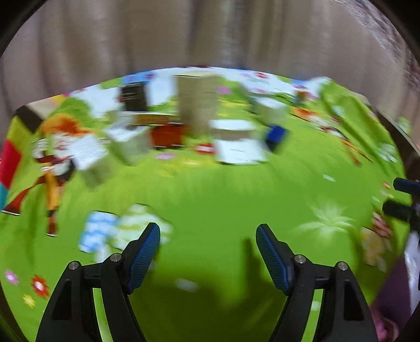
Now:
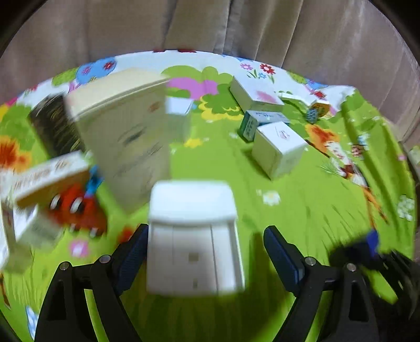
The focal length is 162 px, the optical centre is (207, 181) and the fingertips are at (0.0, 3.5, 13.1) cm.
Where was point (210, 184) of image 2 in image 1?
[238, 120]
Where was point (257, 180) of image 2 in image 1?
[263, 127]
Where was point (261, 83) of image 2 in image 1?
[259, 84]
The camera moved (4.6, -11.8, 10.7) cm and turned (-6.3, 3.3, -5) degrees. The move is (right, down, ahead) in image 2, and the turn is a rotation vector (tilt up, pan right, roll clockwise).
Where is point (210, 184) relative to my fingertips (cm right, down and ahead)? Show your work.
Match in image 1: (238, 120)
Lens distortion: too large to triangulate
Depth ≈ 12.1 cm
Right of the camera = (x - centre x) · depth / focal length = (210 - 207) · 12.1 / 162 = 0.2 cm
Down from the camera = (y - centre y) · depth / focal length = (184 - 181) · 12.1 / 162 = 0.2 cm
From the fingertips = (right, down, depth) - fingertips = (0.2, 0.2, 12.1) - (0.0, 3.5, 13.1) = (0.2, -3.3, -1.0) cm
Between the fingers? no
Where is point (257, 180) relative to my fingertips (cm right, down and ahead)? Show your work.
Match in image 1: (263, 127)
Lens distortion: too large to triangulate
Depth ≈ 16.1 cm
Right of the camera ≈ 5.2 cm
Down from the camera ≈ -0.1 cm
From the fingertips = (right, down, depth) - fingertips = (5.2, -0.1, 16.1) - (0.0, 3.5, 13.1) = (5.2, -3.6, 3.0) cm
Between the fingers? no
